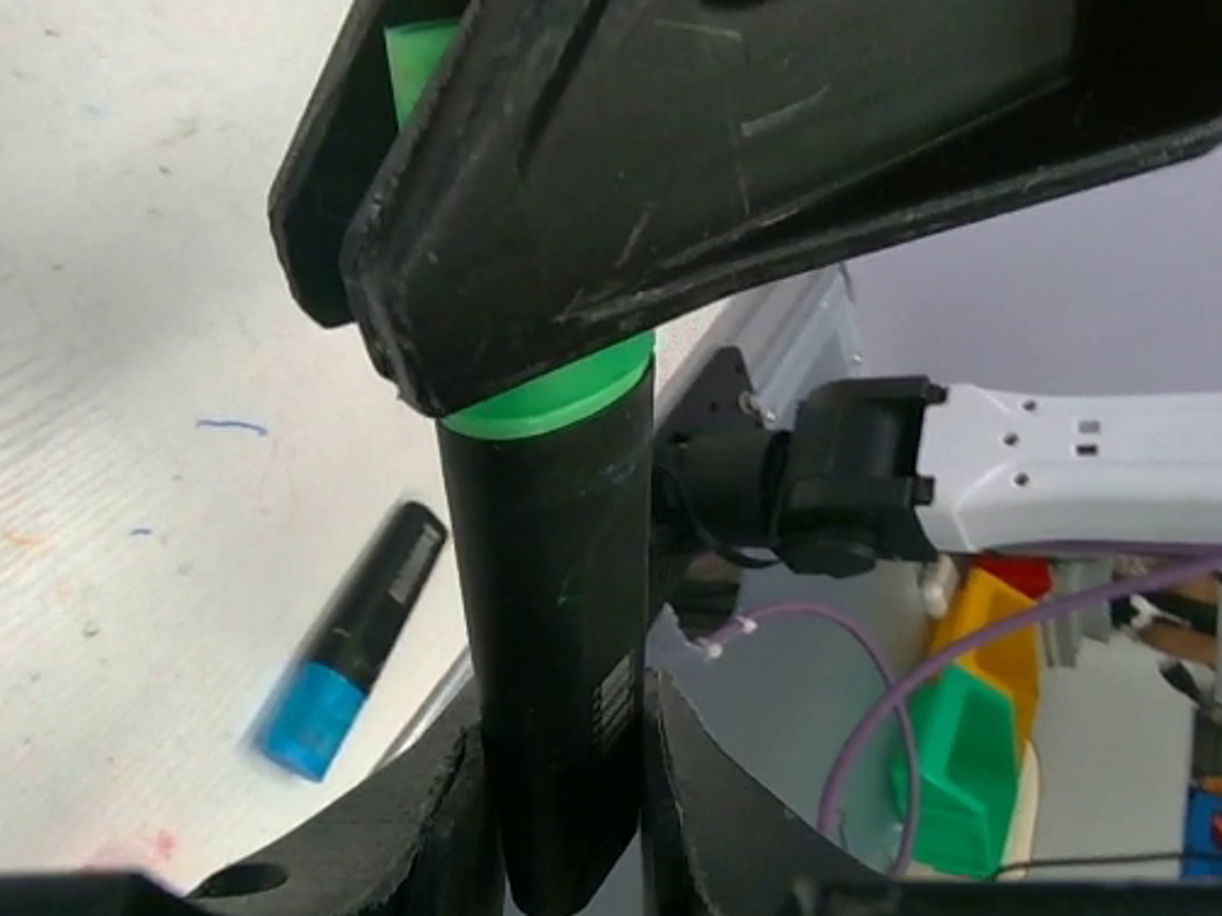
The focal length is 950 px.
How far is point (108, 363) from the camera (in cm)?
27.0
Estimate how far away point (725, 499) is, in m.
0.475
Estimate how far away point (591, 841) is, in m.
0.116
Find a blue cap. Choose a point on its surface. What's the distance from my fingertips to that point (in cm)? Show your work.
Where the fingertips would meet: at (582, 670), depth ~ 14.8 cm
Blue cap: at (319, 705), depth ~ 31.8 cm
Forward = object depth - fingertip depth = 31.8 - 14.8 = 17.0 cm
Right of the fingertips ~ -9.8 cm
Down from the fingertips ~ 4.0 cm
Total distance = sqrt(forward**2 + right**2 + down**2) = sqrt(17.0**2 + (-9.8)**2 + 4.0**2) = 20.0 cm
